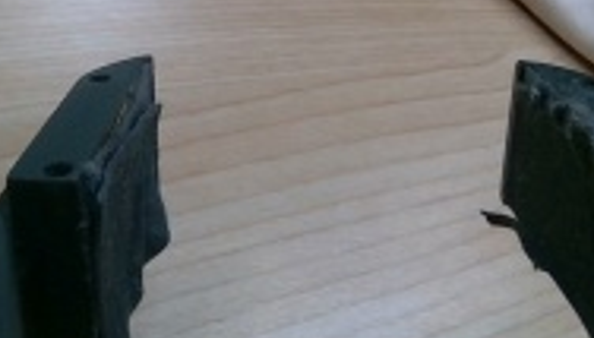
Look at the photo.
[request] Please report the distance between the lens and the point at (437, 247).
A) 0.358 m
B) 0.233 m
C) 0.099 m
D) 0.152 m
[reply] D
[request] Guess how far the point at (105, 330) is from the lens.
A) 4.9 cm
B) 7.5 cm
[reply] B
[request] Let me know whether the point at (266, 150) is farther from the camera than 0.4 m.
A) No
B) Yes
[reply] A
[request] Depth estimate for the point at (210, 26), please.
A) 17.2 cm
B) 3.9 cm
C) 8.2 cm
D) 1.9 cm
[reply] A
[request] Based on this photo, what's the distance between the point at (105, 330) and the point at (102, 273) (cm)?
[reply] 0.7 cm
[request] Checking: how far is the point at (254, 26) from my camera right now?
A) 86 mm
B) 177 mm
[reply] B
